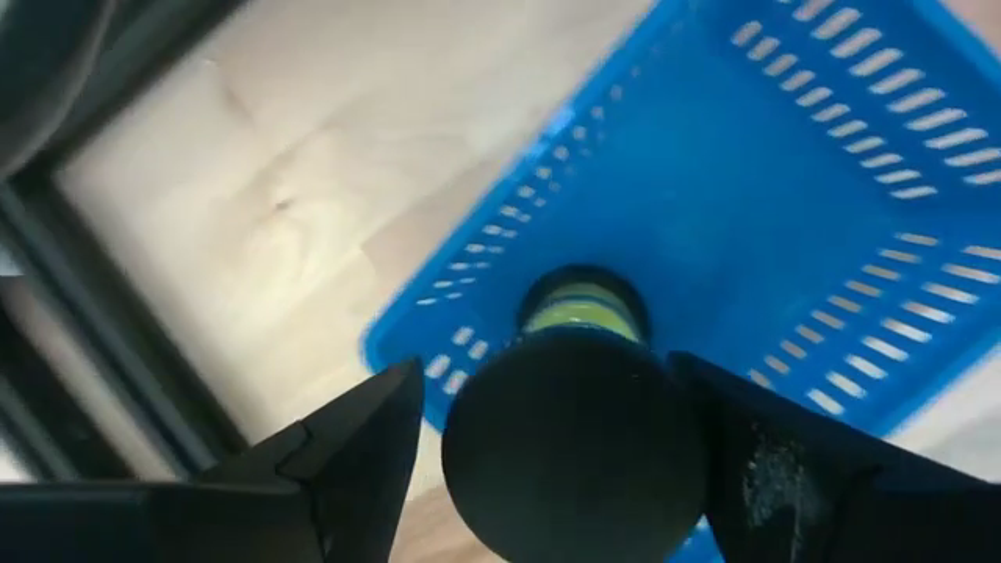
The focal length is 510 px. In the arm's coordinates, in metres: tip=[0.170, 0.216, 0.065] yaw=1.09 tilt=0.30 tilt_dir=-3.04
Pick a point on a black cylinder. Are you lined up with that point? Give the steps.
Black cylinder: pixel (571, 435)
Spot straight below the gripper: (550, 374)
Gap right in the image ≈ 0.006 m
Gap up in the image ≈ -0.001 m
Image right, in the arm's axes = (cos(yaw), sin(yaw)) = (cos(1.09), sin(1.09)) = (0.462, 0.887)
Image up, in the arm's axes = (-sin(yaw), cos(yaw)) = (-0.887, 0.462)
Move = gap right × image right + gap up × image up = 0.006 × (0.462, 0.887) + (-0.001) × (-0.887, 0.462) = (0.004, 0.005) m
Target = tip + move = (0.170, 0.216) + (0.004, 0.005) = (0.174, 0.221) m
Distance to move = √(0.004² + 0.005²) = 0.006 m
Lined up (within 0.02 m)? 0.006 < 0.02, so yes
